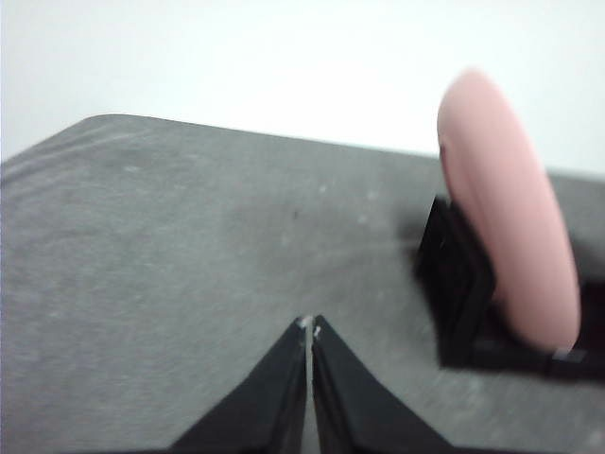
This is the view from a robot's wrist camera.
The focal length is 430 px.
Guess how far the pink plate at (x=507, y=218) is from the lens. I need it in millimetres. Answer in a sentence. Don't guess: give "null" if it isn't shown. The distance between the lens and the pink plate at (x=507, y=218) is 233 mm.
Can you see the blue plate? No.
